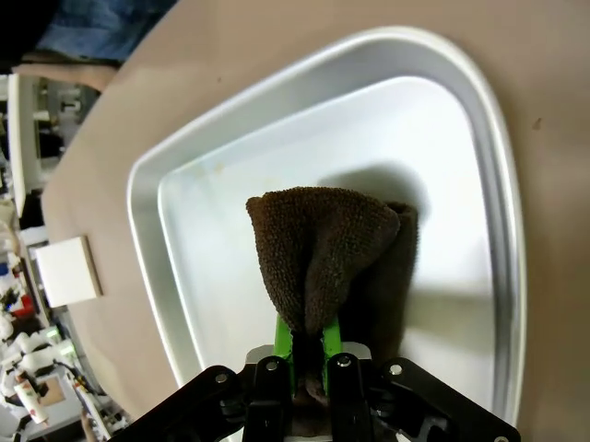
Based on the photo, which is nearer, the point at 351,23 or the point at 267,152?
the point at 351,23

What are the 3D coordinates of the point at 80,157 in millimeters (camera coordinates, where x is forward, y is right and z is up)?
(449, -340, 113)

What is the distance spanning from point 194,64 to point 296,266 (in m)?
0.193

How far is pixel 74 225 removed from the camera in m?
0.550

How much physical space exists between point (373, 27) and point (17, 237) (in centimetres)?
250.7

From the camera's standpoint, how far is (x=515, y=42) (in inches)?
4.08

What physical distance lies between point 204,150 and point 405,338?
0.182 metres

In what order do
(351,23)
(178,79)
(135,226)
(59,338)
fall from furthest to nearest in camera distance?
1. (59,338)
2. (135,226)
3. (178,79)
4. (351,23)

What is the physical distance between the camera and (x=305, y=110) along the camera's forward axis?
0.176m

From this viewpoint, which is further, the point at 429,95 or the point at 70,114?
the point at 70,114

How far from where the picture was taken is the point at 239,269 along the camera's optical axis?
0.242 metres

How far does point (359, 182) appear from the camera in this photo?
0.167m

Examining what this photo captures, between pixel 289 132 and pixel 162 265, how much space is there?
0.187 meters

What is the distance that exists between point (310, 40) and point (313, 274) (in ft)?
0.421

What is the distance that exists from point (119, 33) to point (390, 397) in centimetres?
51.7

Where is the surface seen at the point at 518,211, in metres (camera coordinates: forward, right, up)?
(0.102, 0.080, 0.006)

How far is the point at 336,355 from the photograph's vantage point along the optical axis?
0.326 ft

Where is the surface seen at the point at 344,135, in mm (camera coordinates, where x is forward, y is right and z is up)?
(166, 25, 47)

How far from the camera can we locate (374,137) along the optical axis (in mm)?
156

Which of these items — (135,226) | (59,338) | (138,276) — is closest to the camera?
(135,226)

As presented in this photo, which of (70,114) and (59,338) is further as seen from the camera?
(59,338)

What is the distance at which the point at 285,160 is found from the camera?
19.4 cm

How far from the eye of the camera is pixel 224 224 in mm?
243
